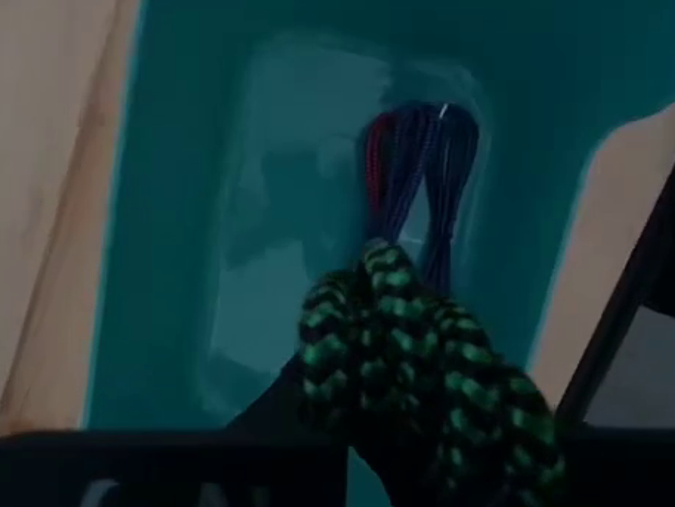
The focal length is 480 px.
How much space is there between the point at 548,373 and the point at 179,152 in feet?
0.87

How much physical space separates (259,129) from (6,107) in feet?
0.46

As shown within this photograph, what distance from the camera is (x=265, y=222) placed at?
278 millimetres

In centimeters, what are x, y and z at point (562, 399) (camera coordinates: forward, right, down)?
(32.2, 14.9, 9.7)

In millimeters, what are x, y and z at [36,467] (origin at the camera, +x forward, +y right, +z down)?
(33, -21, 15)

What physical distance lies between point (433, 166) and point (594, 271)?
131mm

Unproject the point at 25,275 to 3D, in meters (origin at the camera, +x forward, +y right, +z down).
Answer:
(0.275, -0.185, 0.013)

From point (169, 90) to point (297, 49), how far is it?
0.341 ft

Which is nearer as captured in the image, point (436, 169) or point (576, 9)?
point (576, 9)

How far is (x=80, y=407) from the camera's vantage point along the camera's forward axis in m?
0.29

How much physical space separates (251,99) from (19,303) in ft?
0.60

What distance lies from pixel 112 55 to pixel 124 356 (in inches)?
6.64

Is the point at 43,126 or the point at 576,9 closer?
the point at 576,9

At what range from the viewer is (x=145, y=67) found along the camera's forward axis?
158 millimetres

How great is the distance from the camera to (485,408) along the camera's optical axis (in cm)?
6.4

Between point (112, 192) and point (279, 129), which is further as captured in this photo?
point (279, 129)

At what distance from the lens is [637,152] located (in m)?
0.29

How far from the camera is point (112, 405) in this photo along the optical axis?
190mm

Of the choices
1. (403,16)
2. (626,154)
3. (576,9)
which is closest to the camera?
(576,9)

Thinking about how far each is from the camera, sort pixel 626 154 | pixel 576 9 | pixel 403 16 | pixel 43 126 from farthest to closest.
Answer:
pixel 626 154, pixel 43 126, pixel 403 16, pixel 576 9

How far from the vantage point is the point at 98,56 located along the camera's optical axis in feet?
0.84

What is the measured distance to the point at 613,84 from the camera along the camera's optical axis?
19.2 cm

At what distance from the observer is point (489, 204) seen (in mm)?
269
